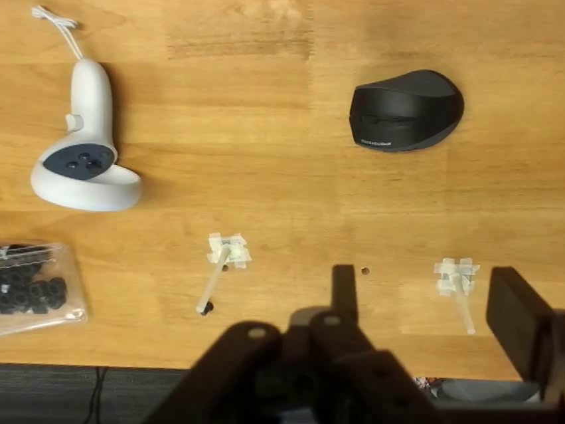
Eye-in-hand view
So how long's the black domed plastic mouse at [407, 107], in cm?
10.4 cm

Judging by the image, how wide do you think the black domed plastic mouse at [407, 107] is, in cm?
6.6 cm

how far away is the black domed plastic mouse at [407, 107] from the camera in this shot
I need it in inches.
17.0 in

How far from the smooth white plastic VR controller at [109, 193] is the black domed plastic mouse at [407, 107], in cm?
28.2 cm

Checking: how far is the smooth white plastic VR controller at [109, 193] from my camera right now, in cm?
44.8 cm

